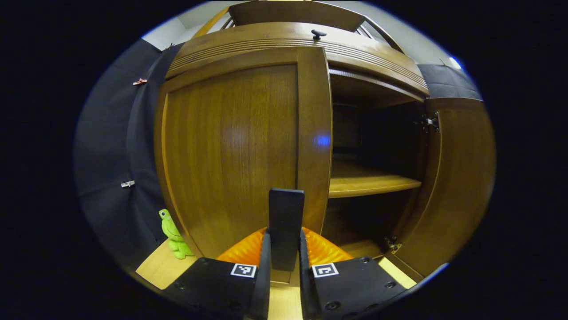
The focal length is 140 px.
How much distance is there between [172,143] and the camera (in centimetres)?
17.2

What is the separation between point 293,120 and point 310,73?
0.064 metres

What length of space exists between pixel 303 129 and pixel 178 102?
0.657 feet

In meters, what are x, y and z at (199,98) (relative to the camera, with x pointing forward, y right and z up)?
(0.153, -0.117, 0.102)

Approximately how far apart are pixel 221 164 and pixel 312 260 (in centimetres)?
15.0

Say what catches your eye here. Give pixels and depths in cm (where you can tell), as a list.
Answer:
- green frog toy (171,229)
- shelf (372,182): 23.3 cm
- knob (317,34)

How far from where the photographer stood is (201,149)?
0.541ft

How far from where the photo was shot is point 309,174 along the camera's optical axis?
5.60 inches

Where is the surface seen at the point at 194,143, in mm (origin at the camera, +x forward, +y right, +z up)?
(165, -121, 30)

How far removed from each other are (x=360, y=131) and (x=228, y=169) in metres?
0.516

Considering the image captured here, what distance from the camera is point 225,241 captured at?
0.192m

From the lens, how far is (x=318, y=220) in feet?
0.491

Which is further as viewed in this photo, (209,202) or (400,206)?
(400,206)

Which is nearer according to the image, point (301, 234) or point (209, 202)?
point (301, 234)

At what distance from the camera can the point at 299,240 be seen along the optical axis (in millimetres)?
107

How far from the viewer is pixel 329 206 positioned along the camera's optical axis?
23.07 inches

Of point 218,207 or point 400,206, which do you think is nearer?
point 218,207

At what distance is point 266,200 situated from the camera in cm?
16.1
